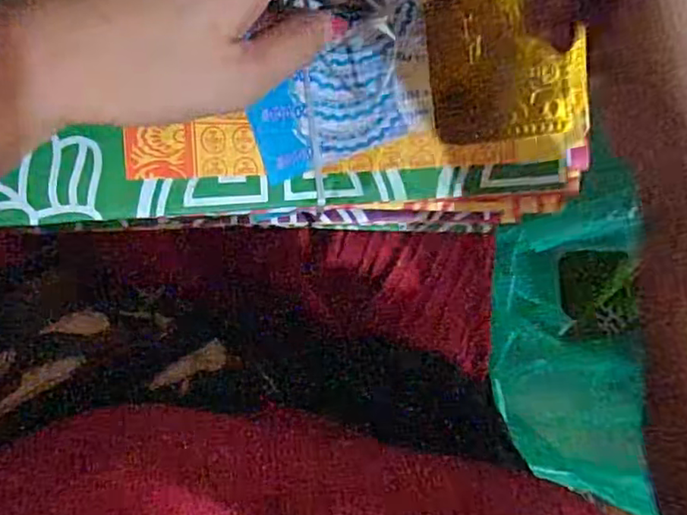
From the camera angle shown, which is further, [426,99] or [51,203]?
[426,99]

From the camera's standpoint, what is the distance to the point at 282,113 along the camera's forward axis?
28.2 centimetres

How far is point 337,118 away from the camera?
0.958 ft

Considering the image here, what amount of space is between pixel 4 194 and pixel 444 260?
25.0 centimetres

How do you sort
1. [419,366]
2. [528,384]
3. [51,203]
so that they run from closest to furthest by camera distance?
[51,203] < [419,366] < [528,384]

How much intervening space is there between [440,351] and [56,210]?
24.4cm

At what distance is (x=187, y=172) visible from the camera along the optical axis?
10.46 inches

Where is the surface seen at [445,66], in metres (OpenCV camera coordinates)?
(0.048, -0.091, 0.288)

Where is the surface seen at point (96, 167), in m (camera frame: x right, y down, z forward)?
(-0.108, -0.040, 0.251)

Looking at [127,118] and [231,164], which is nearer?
[127,118]

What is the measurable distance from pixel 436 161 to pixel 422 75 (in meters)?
0.04

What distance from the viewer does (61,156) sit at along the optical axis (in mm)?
245

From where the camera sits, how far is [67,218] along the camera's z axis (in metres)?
0.25

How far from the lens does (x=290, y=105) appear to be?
0.28m

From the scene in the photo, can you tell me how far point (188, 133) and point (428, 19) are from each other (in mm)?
125

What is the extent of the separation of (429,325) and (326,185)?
131 mm

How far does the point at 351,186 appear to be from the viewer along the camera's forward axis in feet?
0.97

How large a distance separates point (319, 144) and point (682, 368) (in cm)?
17.7

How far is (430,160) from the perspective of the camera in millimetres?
295

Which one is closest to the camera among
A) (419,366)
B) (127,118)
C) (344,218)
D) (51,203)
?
(127,118)

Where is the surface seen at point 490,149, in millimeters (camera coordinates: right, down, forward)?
(70, -52, 295)

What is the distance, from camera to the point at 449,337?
389 millimetres

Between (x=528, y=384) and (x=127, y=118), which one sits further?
(x=528, y=384)
